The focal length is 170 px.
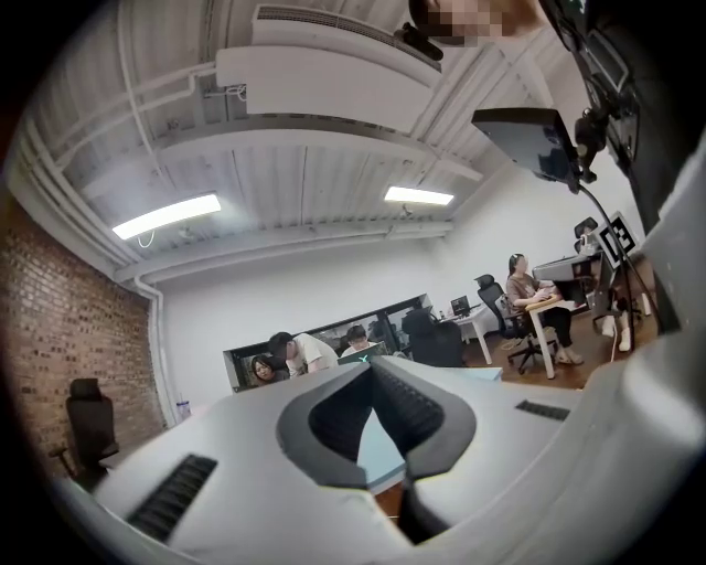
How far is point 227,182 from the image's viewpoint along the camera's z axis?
4.235 feet

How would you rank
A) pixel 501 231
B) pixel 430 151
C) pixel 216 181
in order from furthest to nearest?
1. pixel 501 231
2. pixel 430 151
3. pixel 216 181

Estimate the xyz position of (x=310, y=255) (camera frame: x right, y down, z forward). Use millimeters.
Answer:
(-735, -369, 2524)

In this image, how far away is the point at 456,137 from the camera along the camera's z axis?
1536 mm

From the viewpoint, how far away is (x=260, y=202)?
171.6 cm

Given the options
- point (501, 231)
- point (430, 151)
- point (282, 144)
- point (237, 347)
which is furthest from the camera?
point (501, 231)

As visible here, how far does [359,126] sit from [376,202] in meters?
1.274

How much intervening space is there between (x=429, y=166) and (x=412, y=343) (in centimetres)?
229.9

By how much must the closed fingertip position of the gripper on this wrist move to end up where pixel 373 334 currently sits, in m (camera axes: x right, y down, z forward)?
(0.246, 0.849, 2.486)

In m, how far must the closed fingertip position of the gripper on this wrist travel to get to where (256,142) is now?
1.502

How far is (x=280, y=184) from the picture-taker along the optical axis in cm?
161.2

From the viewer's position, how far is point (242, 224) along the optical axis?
189.9cm

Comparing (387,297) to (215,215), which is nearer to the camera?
(215,215)

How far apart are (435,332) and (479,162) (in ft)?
9.271

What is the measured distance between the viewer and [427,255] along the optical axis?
331.1 cm

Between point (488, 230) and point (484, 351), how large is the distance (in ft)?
6.237

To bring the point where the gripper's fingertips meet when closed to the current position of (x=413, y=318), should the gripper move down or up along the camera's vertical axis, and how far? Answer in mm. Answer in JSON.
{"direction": "down", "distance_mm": 216}

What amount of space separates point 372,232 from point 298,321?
5.204 feet

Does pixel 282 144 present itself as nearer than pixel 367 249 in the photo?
Yes

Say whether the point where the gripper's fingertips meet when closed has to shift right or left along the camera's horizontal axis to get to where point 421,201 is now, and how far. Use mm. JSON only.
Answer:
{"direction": "right", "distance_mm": 770}

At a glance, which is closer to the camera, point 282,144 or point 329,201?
point 282,144

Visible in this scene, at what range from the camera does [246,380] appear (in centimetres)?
186.0

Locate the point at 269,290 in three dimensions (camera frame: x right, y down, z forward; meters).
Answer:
(-1.219, 0.163, 2.146)

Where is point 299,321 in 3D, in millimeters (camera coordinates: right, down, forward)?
(-788, 578, 2146)

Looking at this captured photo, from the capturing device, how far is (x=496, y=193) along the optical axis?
1.991m

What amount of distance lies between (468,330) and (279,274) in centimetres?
335.1

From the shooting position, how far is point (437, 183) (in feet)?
7.646
